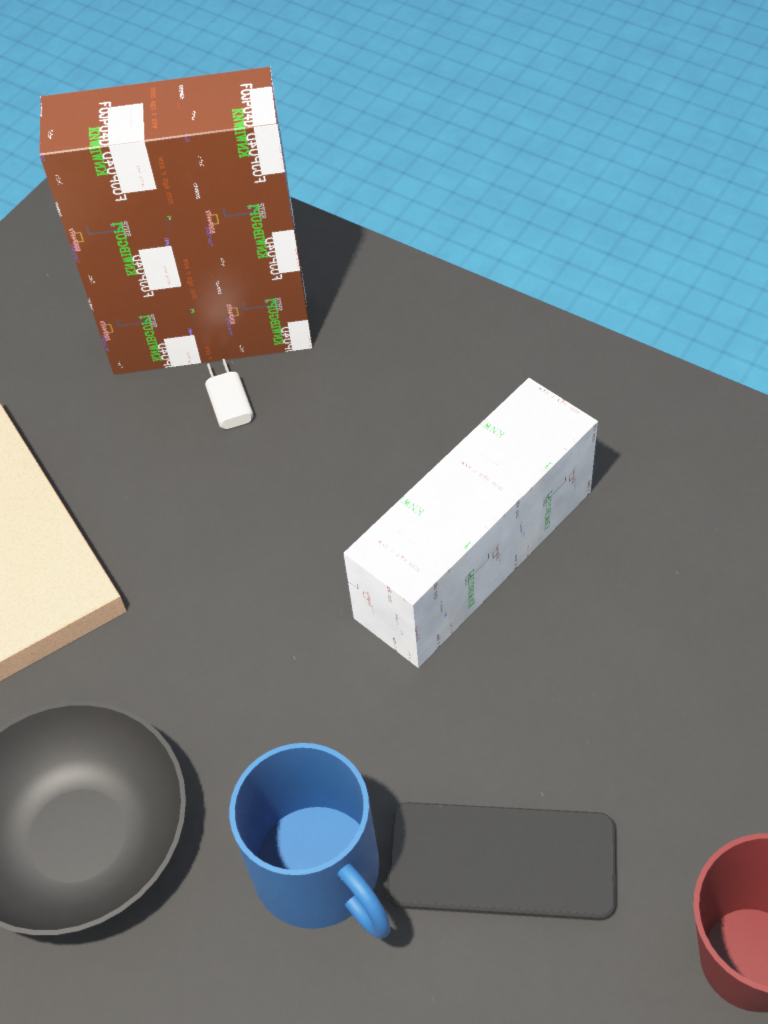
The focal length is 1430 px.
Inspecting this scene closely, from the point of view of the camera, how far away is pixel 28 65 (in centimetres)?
237.7

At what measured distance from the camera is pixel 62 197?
3.241 ft

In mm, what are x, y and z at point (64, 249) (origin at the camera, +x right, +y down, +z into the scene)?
(-275, -226, 1229)

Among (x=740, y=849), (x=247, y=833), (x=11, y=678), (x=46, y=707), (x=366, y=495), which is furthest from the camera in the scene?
(x=366, y=495)

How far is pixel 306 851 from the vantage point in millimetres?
907

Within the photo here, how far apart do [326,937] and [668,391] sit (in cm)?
49.1

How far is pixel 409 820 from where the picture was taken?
2.985 feet

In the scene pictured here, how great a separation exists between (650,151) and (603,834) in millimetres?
1503

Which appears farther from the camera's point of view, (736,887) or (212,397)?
(212,397)

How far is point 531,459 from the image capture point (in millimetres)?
966

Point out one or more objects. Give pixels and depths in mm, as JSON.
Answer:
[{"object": "bowl", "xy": [83, 815], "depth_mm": 930}, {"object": "mug", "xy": [306, 830], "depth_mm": 915}]

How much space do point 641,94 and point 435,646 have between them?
151.4 centimetres

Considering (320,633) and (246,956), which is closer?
(246,956)

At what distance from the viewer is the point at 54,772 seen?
944 mm

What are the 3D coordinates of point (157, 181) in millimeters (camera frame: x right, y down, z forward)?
(-157, -229, 987)

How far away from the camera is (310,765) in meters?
0.869

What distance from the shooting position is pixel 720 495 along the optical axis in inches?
41.14

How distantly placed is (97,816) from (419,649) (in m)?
0.238
